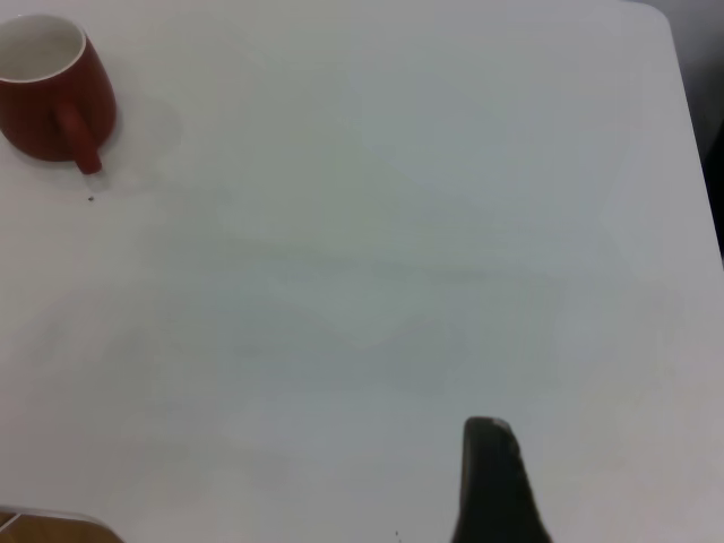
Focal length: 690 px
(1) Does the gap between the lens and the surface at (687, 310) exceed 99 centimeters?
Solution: No
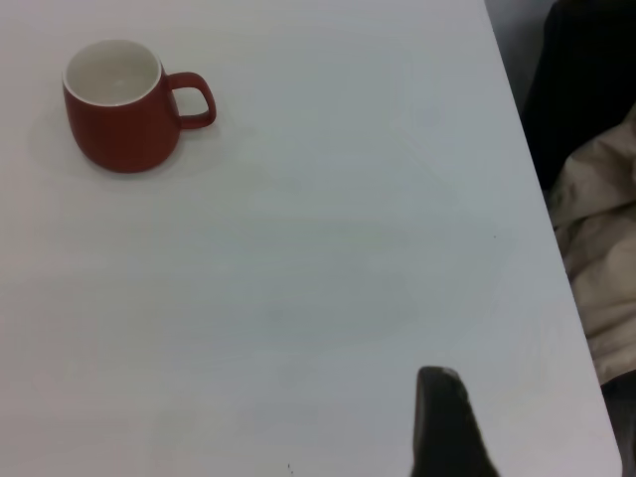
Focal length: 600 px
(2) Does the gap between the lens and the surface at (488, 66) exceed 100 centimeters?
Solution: No
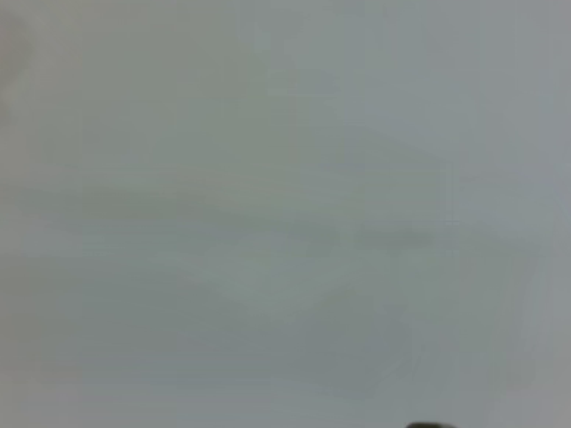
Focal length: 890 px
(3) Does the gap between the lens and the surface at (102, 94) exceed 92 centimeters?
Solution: No
